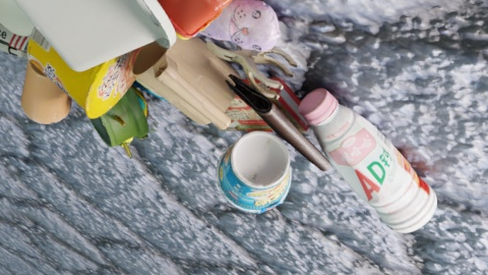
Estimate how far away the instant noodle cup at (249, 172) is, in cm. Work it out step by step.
Opposite edges: (254, 131), (254, 213)
Actual span ≈ 10.2 cm
Span in pixels = 213 - 131 = 82 px
Focal length ≈ 930 px
Depth = focal length * actual span / span in pixels = 930 * 10.2 / 82 = 115.7 cm
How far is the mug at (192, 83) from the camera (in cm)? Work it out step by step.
Opposite edges: (148, 68), (231, 126)
Actual span ≈ 11.7 cm
Span in pixels = sqrt((231 - 148)^2 + (126 - 68)^2) = 101 px
Depth = focal length * actual span / span in pixels = 930 * 11.7 / 101 = 107.7 cm
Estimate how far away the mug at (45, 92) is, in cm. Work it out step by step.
Opposite edges: (26, 68), (70, 112)
Actual span ≈ 9.2 cm
Span in pixels = sqrt((70 - 26)^2 + (112 - 68)^2) = 62 px
Depth = focal length * actual span / span in pixels = 930 * 9.2 / 62 = 138.0 cm
